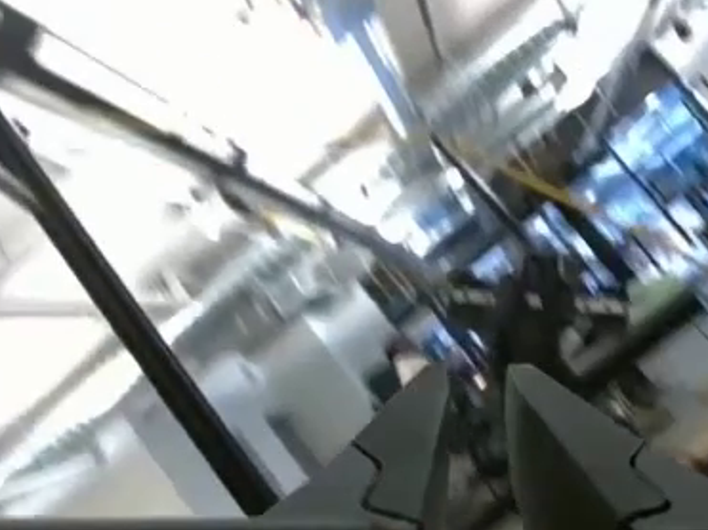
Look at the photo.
How far does the spot at <489, 18> lie from the point of view of this shot?
=> 4.77 m
If I'm looking through this camera, how far away is the spot at <394, 180>?
=> 5.06 m
What's the distance from my viewpoint to the spot at <619, 111>?
=> 4.95 m
What's the distance to the spot at <268, 355> from the camera position?
=> 4.97 m
